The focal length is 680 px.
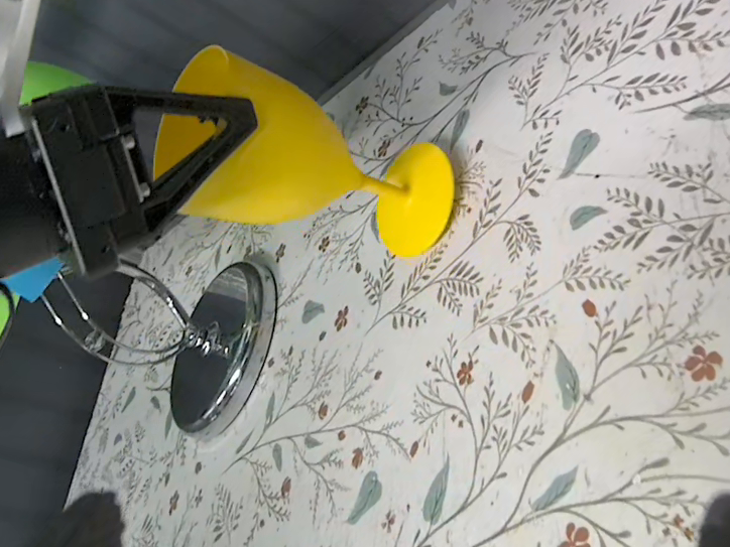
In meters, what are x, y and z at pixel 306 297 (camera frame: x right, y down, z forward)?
(-0.047, 0.013, 0.566)

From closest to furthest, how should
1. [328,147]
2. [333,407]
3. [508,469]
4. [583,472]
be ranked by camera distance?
[583,472] < [508,469] < [328,147] < [333,407]

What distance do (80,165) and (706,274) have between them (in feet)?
0.848

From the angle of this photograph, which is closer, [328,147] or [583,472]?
[583,472]

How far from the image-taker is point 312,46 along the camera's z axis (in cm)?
67.1

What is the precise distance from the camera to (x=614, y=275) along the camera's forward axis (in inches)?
12.89

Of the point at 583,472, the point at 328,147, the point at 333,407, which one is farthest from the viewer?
the point at 333,407

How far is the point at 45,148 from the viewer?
0.249 m

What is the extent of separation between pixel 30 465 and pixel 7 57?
706 mm

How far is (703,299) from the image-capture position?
11.29 inches

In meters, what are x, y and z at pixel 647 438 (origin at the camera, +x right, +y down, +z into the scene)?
(0.119, 0.062, 0.292)

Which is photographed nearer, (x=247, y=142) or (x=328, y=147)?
(x=247, y=142)

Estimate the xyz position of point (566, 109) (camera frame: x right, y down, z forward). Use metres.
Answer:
(0.120, -0.093, 0.389)

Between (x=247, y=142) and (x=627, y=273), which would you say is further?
(x=247, y=142)

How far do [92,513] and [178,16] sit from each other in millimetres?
641

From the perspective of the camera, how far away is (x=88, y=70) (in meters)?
0.738

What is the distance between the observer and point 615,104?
35.9 centimetres

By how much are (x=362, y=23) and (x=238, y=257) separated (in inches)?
9.94

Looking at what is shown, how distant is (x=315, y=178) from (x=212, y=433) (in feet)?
0.985

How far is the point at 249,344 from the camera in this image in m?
0.582

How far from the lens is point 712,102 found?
0.309 metres

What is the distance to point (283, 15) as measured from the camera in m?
0.638

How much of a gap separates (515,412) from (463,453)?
40mm
